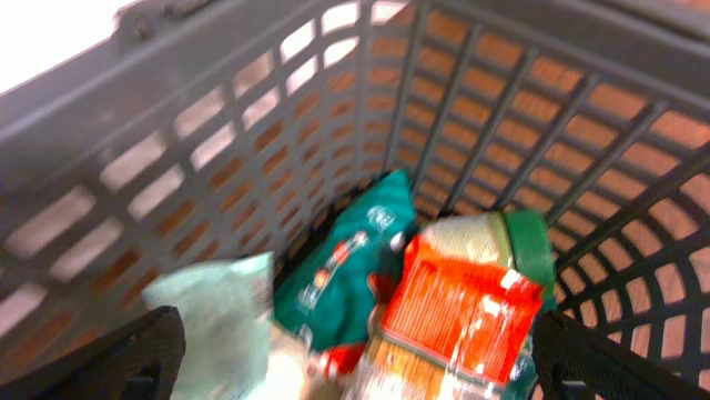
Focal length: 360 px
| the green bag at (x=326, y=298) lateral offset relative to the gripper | 0.9in to the left |
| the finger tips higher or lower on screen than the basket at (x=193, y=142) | lower |
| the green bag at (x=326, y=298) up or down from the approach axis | down |
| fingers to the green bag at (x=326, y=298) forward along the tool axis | 5.2in |
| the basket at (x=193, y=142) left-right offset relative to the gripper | 3.2in to the left |
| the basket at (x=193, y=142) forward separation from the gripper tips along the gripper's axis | 3.9in |
